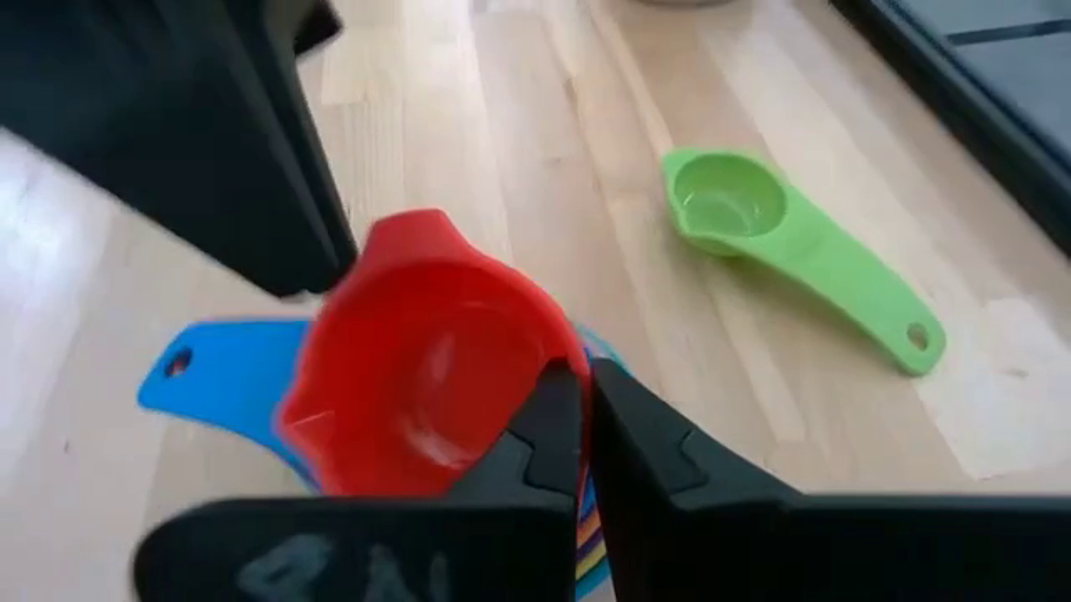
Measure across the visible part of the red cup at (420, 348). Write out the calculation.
Physical size ≈ 5.9 cm
Edges: (293, 444), (521, 273)
Size in pixels = √((521 - 293)² + (444 - 273)²) = 285 px
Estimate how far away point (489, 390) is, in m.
0.125
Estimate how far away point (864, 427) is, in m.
0.196
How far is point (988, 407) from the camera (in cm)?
19.8
